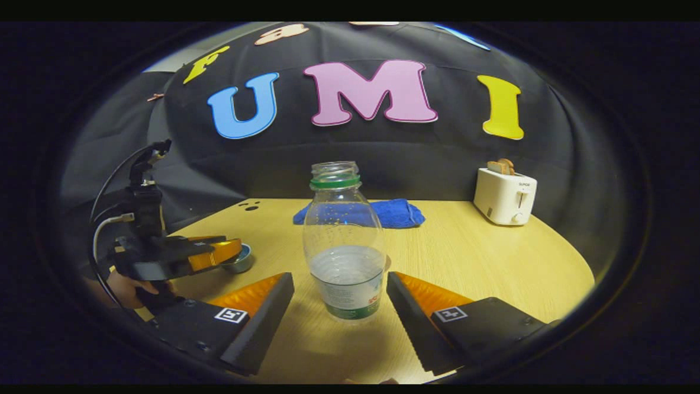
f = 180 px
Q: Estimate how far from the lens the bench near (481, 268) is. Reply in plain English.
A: 230 mm or so.
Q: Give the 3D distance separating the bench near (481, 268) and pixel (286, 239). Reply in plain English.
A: roughly 423 mm
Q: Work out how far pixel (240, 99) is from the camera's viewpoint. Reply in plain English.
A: I'd say 416 mm.
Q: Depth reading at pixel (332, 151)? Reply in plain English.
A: About 562 mm.
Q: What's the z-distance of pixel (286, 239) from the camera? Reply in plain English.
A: Maybe 382 mm.
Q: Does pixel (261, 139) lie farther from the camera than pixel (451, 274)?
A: Yes.
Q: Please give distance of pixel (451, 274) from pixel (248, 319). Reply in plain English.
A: The distance is about 297 mm.
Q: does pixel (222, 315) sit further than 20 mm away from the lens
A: Yes.
